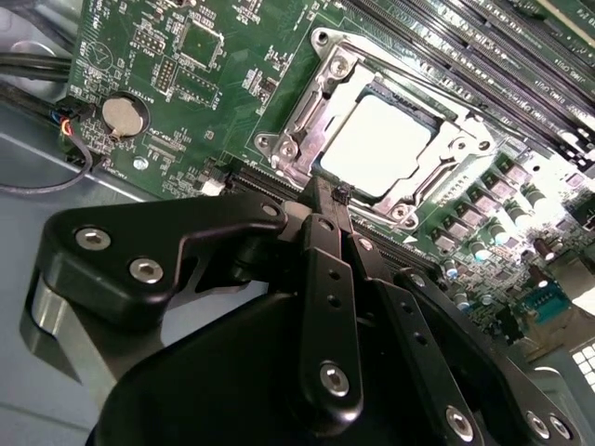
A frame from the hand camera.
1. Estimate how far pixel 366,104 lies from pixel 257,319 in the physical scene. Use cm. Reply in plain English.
About 11.9 cm, straight-line.
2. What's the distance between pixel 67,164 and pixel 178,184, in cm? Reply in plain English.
I'd say 5.8 cm.
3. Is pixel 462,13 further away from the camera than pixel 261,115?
Nope.
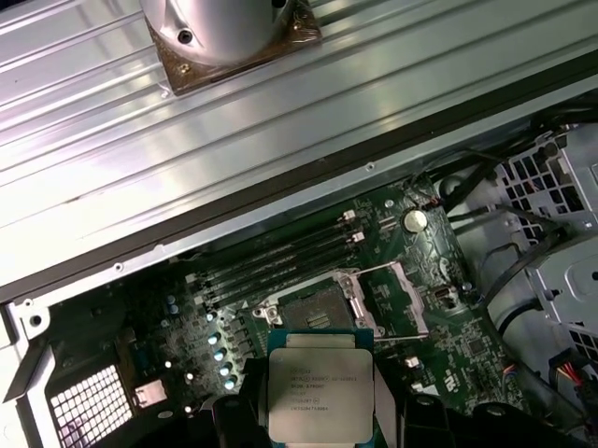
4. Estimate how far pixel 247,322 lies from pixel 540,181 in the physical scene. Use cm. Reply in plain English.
About 27.0 cm, straight-line.
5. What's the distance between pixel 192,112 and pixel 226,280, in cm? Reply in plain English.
I'd say 17.4 cm.
